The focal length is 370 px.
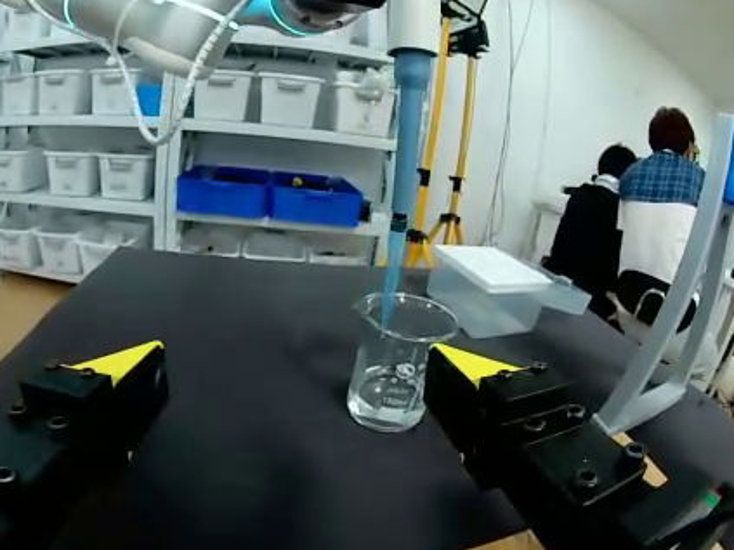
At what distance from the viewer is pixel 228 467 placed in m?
0.183

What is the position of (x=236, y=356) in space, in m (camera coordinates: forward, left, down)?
(0.290, 0.106, 0.071)

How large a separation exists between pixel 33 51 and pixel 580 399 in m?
2.436

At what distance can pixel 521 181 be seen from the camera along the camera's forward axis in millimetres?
2487

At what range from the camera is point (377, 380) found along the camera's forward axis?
22.8 cm

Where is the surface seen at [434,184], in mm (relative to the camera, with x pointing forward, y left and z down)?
(2286, -446, -564)

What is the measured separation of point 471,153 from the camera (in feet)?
7.526

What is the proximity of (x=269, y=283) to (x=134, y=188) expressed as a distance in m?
1.494

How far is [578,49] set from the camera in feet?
7.353

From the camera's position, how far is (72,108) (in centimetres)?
119.1

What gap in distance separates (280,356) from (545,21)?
10.024ft

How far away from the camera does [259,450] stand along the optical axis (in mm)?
203

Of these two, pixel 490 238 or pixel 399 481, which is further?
pixel 490 238

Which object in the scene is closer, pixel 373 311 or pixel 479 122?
pixel 373 311

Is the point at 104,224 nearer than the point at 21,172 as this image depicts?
No

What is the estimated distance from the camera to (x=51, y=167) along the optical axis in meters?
1.257

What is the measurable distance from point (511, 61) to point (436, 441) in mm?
2654
